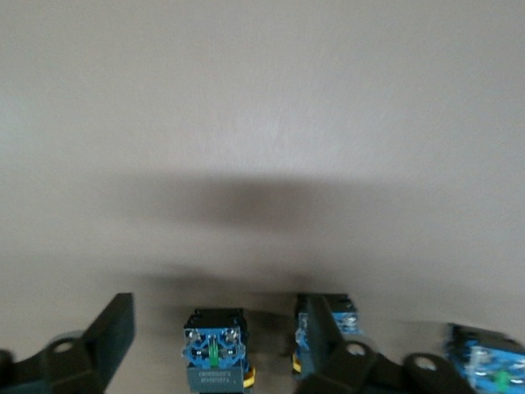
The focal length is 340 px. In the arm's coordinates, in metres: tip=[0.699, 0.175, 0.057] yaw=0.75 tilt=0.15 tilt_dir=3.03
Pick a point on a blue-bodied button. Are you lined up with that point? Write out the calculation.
Blue-bodied button: pixel (215, 346)
Spot straight below the gripper: (236, 275)
Error right in the picture ~ -0.010 m
Error up in the picture ~ -0.034 m
Picture right, in the arm's axes = (cos(yaw), sin(yaw)) = (cos(0.75), sin(0.75)) = (0.732, 0.682)
Picture up, in the arm's axes = (-sin(yaw), cos(yaw)) = (-0.682, 0.732)
Move = error right * picture right + error up * picture up = -0.010 * (0.732, 0.682) + (-0.034) * (-0.682, 0.732) = (0.016, -0.032) m
Target = tip + move = (0.699, 0.175) + (0.016, -0.032) = (0.715, 0.143) m
Distance to move = sqrt(0.016**2 + (-0.032)**2) = 0.036 m
Lined up (within 0.02 m)? 0.036 >= 0.02, so no
